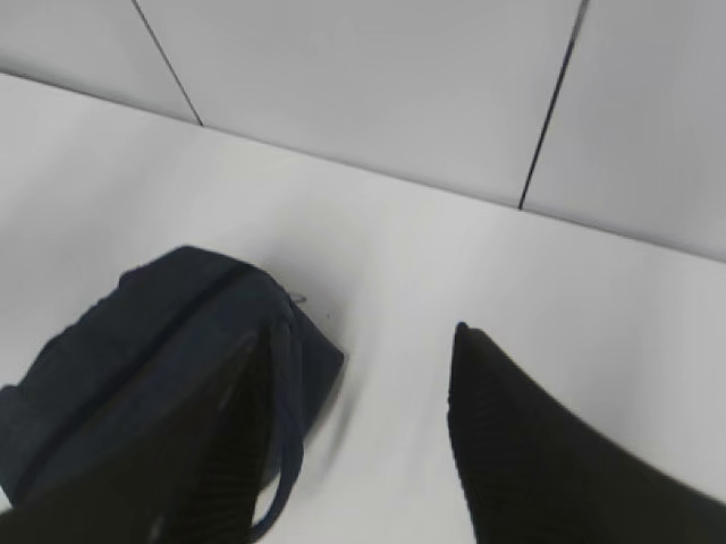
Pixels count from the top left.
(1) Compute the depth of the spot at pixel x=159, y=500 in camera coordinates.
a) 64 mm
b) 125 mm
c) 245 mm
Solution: a)
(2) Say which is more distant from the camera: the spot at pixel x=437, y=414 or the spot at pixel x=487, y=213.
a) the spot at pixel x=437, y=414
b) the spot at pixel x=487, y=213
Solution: b)
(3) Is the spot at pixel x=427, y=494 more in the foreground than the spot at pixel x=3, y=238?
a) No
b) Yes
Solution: b)
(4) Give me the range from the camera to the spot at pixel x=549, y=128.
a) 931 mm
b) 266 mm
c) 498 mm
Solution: c)
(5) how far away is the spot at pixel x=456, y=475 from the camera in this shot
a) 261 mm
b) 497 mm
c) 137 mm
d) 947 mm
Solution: b)
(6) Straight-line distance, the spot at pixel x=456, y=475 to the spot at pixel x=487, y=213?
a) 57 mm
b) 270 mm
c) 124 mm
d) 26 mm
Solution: b)
